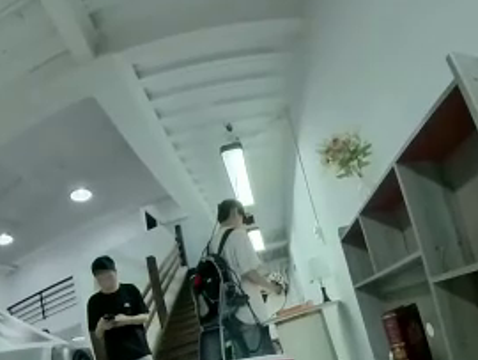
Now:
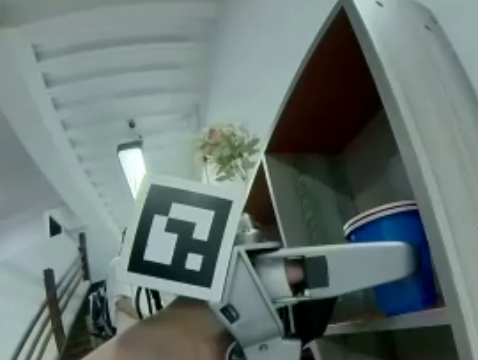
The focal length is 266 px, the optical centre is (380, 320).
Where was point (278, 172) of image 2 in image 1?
[406, 176]
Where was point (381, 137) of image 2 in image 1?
[475, 152]
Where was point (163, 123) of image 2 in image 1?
[258, 124]
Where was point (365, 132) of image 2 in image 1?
[462, 146]
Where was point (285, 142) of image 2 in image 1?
[409, 156]
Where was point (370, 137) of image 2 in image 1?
[466, 150]
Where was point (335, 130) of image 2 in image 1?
[442, 146]
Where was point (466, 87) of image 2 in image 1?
out of view
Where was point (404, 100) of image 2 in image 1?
out of view
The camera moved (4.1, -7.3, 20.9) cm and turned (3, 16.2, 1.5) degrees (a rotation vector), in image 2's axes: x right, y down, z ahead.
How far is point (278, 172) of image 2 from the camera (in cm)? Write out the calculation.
In image 1: (406, 176)
Lens distortion: too large to triangulate
Estimated depth ≈ 35.7 cm
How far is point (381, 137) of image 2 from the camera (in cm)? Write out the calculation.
In image 1: (475, 152)
Lens distortion: too large to triangulate
Estimated depth ≈ 33.9 cm
